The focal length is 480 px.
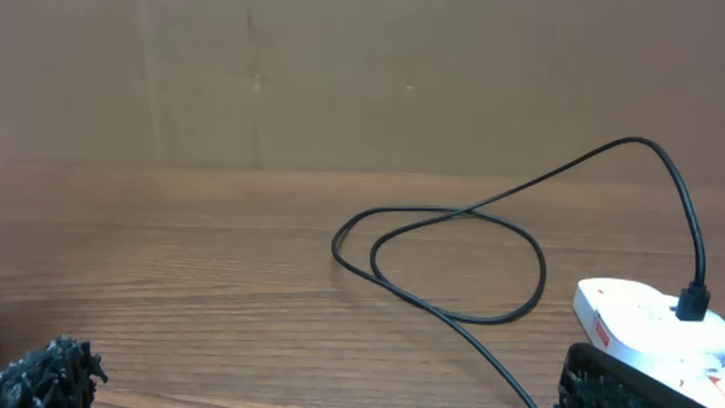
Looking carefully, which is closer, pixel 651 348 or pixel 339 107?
pixel 651 348

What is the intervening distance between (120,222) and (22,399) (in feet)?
1.597

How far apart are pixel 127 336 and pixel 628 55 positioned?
58.3cm

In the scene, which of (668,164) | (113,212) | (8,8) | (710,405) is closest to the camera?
(710,405)

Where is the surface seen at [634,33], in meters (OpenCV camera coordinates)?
(0.300, -0.190, 0.545)

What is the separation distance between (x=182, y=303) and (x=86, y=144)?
38.4 cm

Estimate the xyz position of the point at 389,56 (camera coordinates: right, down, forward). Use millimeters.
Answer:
(32, -176, 571)

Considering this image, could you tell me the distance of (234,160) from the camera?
639mm

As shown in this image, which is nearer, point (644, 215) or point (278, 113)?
point (644, 215)

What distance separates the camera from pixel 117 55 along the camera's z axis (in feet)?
1.926

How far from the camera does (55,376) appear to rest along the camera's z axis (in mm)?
78

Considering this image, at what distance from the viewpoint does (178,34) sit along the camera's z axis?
57.2 centimetres

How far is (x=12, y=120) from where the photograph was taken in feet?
2.078

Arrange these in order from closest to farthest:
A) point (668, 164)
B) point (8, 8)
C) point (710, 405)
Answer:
point (710, 405)
point (668, 164)
point (8, 8)

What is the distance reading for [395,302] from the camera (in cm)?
39.8

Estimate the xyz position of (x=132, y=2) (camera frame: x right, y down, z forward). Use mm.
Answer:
(-281, -246, 559)

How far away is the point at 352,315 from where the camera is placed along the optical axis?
1.260 feet

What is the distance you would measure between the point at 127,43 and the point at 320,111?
0.258 meters

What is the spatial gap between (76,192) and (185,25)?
247 millimetres

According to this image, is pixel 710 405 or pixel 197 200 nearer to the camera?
pixel 710 405

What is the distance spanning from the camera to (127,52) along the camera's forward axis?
585 mm

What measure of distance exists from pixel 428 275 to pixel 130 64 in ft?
1.505

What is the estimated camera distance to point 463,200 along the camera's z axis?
56.4cm
